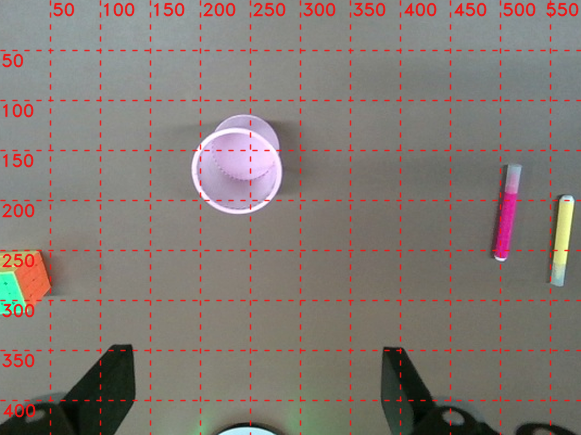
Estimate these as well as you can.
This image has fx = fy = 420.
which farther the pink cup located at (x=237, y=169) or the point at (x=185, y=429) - the point at (x=185, y=429)
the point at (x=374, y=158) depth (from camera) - 51.7 cm
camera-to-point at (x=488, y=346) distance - 63.4 cm
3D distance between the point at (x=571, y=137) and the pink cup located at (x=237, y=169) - 40.9 cm
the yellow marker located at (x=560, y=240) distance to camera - 55.9 cm
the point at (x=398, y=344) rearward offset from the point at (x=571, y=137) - 11.6 cm
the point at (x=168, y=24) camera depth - 45.1 cm
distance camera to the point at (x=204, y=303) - 59.2 cm
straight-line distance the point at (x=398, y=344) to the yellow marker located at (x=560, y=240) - 26.4 cm
